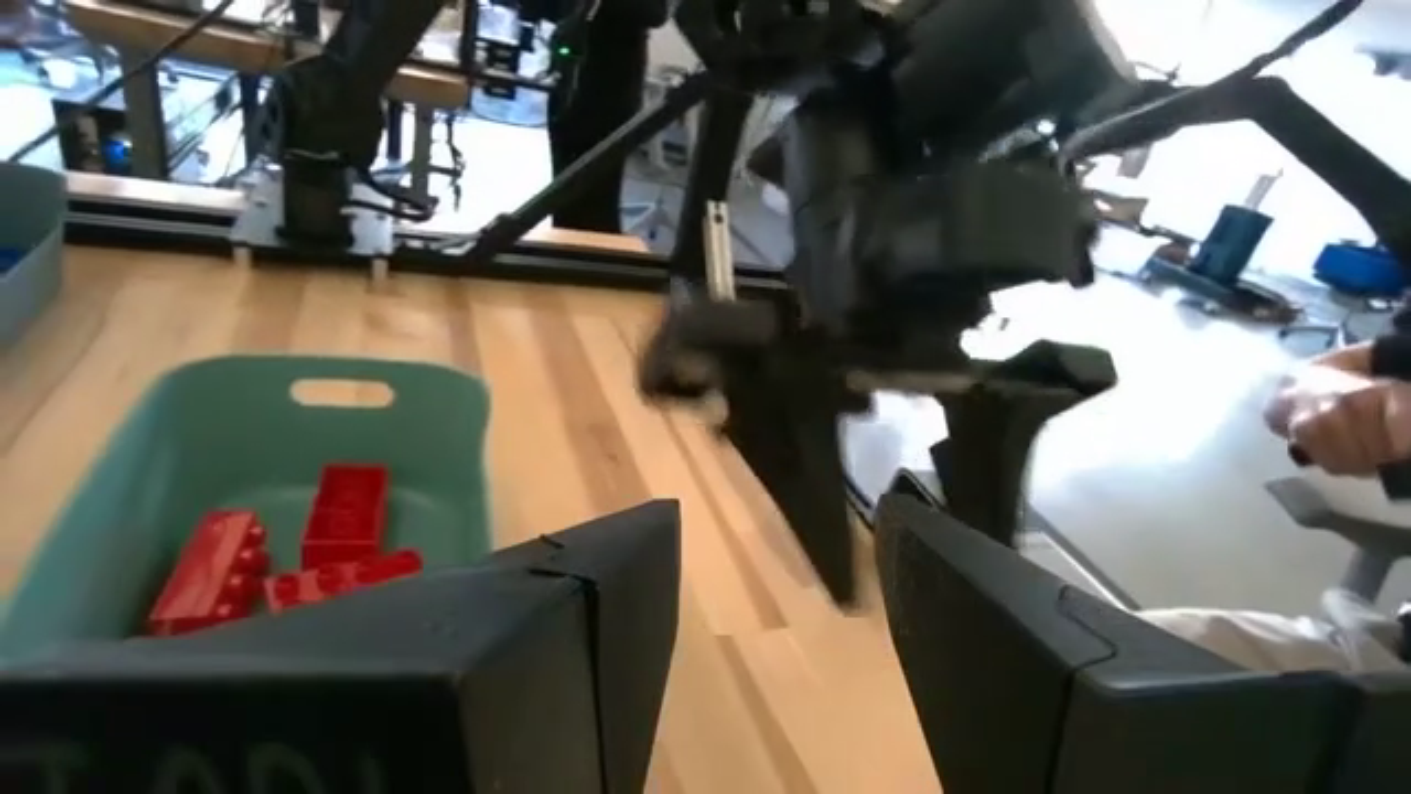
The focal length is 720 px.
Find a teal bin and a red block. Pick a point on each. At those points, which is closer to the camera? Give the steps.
Teal bin: at (223, 444), depth ≈ 35.1 cm
Red block: at (212, 585), depth ≈ 28.1 cm
Compare the depths: 28.1 < 35.1
Closer: red block
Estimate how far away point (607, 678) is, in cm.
6.5
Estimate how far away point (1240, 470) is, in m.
3.068
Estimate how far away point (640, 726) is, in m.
0.077
